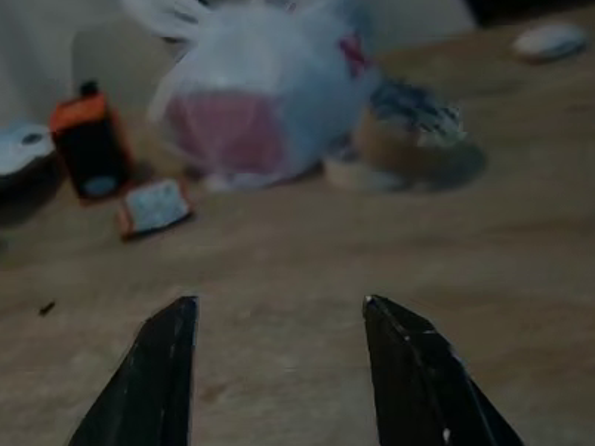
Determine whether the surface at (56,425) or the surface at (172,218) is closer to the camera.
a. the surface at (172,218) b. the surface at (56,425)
b. the surface at (56,425)
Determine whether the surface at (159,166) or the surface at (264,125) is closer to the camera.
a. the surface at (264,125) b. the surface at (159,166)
a. the surface at (264,125)
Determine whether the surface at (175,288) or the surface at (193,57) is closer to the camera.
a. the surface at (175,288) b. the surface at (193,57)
a. the surface at (175,288)
